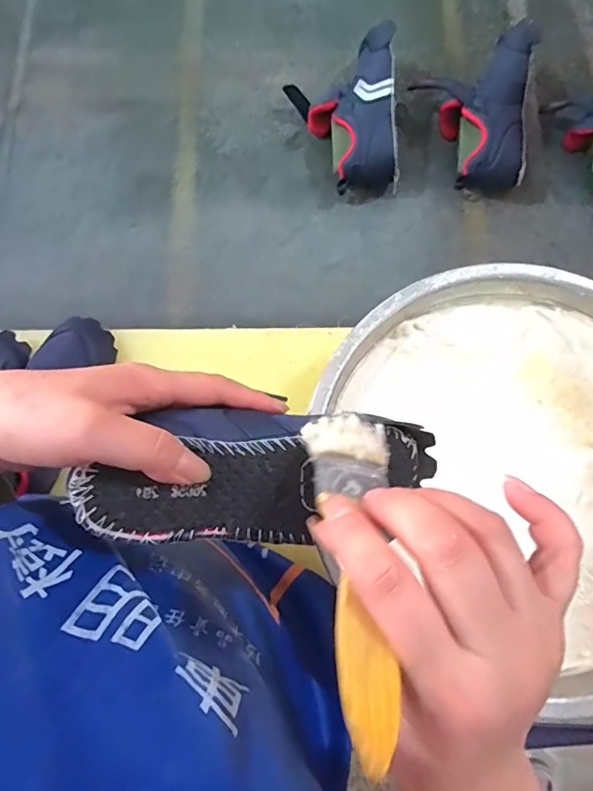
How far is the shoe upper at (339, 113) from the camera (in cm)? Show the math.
Edges: (379, 23), (379, 196)
True size: about 20.8 cm
Size in pixels = 196 - 23 = 173 px
Focal length: about 480 px
Distance from the camera = focal length * true size / size in pixels = 480 * 20.8 / 173 = 57.7 cm
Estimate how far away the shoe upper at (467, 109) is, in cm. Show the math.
Edges: (510, 27), (509, 189)
True size: about 19.4 cm
Size in pixels = sqrt((510 - 509)^2 + (189 - 27)^2) = 162 px
Distance from the camera = focal length * true size / size in pixels = 480 * 19.4 / 162 = 57.5 cm
